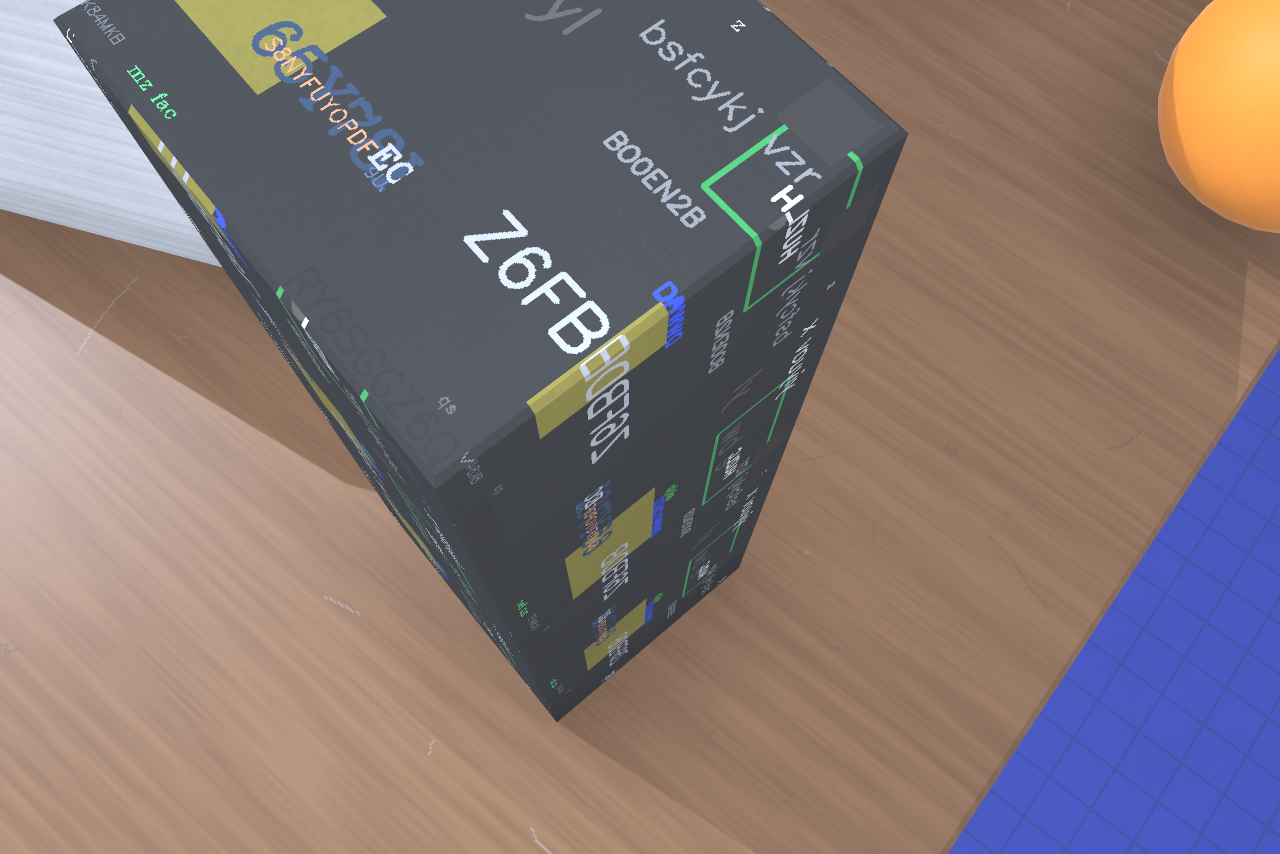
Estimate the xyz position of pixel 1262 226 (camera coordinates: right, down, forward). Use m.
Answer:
(0.187, -0.060, 0.319)

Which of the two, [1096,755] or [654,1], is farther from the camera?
[1096,755]

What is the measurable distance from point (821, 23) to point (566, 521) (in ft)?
0.940

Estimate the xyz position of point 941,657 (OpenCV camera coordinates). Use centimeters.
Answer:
(8.2, 6.3, 29.0)

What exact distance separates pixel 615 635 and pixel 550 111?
147 mm

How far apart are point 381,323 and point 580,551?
62 mm

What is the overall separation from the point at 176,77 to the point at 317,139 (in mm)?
19

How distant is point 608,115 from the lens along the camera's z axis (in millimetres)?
118

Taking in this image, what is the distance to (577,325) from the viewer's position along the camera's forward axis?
10.8 cm

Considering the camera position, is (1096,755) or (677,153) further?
(1096,755)

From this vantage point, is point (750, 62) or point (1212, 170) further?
point (1212, 170)

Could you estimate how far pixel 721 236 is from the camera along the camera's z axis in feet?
0.369

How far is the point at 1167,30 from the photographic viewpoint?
37.3 cm

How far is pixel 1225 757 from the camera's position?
1.115m

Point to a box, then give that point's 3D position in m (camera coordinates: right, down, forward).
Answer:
(525, 269), at (-0.012, -0.016, 0.111)

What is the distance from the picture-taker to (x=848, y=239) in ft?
0.438

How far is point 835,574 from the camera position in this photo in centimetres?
29.9

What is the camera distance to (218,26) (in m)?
0.122
